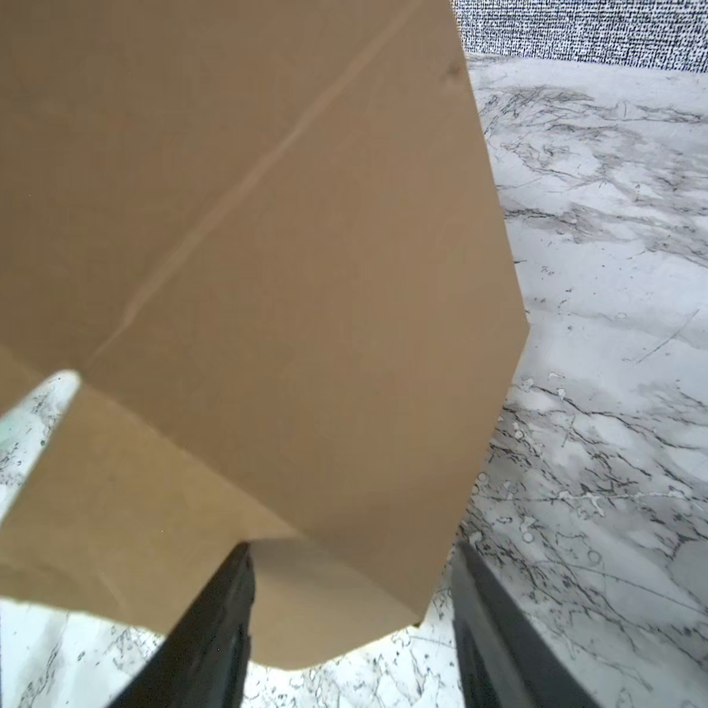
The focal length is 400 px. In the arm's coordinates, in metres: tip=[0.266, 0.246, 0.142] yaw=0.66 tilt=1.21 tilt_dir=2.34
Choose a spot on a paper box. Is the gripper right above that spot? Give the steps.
Paper box: at (180, 200)
Where the gripper would land: (402, 613)
Gap right in the image ≈ -0.006 m
Gap up in the image ≈ 0.033 m
Image right, in the arm's axes = (cos(yaw), sin(yaw)) = (cos(0.66), sin(0.66)) = (0.790, 0.613)
Image up, in the arm's axes = (-sin(yaw), cos(yaw)) = (-0.613, 0.790)
Move = gap right × image right + gap up × image up = -0.006 × (0.790, 0.613) + 0.033 × (-0.613, 0.790) = (-0.025, 0.022) m
Target = tip + move = (0.266, 0.246) + (-0.025, 0.022) = (0.241, 0.268) m
Length of the move = √((-0.025)² + 0.022²) = 0.033 m
Lined up (within 0.02 m)? 0.033 ≥ 0.02, so no
